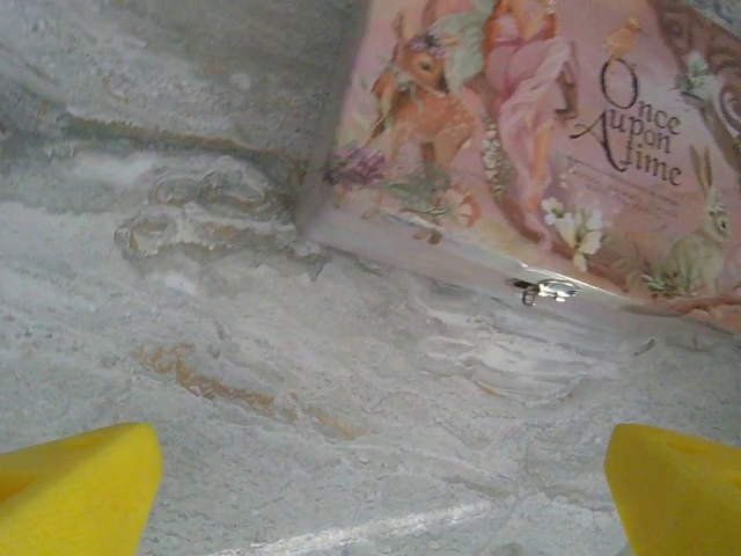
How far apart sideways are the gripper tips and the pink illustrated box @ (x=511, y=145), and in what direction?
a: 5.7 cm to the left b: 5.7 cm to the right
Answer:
b
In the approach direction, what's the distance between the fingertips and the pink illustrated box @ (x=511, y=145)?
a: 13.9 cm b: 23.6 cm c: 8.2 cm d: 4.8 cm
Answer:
a
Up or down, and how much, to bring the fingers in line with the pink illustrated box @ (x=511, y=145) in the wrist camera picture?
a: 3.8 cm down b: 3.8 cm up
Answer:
b
